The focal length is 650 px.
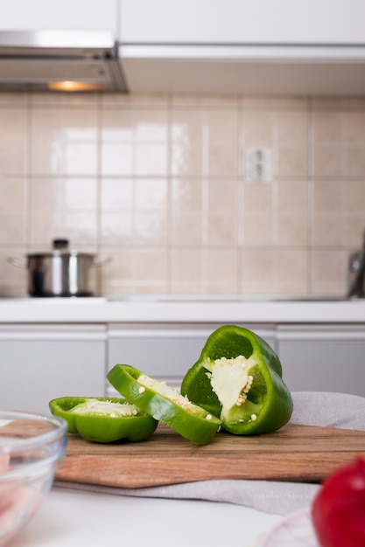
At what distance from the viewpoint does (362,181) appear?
2.47m

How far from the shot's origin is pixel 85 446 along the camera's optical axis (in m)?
0.60

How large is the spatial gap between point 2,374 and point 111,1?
3.90 ft

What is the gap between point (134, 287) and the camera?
95.4 inches

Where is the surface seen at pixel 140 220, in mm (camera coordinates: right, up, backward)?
(-159, 200, -2441)

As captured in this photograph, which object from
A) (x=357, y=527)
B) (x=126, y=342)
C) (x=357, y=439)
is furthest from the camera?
(x=126, y=342)

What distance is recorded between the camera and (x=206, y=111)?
8.04 feet

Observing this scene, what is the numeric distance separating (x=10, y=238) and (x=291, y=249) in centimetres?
106

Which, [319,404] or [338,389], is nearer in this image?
[319,404]

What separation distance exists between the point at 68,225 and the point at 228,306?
0.87 meters

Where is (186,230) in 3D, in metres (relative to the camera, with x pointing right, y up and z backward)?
(0.02, 0.16, -2.44)

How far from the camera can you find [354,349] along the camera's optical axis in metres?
1.83

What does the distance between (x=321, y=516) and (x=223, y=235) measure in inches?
84.1

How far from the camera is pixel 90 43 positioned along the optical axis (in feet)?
6.45

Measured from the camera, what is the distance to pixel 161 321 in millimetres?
1812

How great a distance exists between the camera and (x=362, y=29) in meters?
2.05

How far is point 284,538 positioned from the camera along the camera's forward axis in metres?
0.38

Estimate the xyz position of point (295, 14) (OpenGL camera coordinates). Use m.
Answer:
(0.36, 0.82, -2.05)

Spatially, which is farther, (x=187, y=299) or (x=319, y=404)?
(x=187, y=299)

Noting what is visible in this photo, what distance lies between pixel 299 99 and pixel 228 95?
275 millimetres

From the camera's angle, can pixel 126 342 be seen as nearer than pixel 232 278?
Yes

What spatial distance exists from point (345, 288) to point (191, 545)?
2138 millimetres

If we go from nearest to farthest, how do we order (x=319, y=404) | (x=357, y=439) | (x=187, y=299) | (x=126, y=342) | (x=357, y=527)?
(x=357, y=527) → (x=357, y=439) → (x=319, y=404) → (x=126, y=342) → (x=187, y=299)
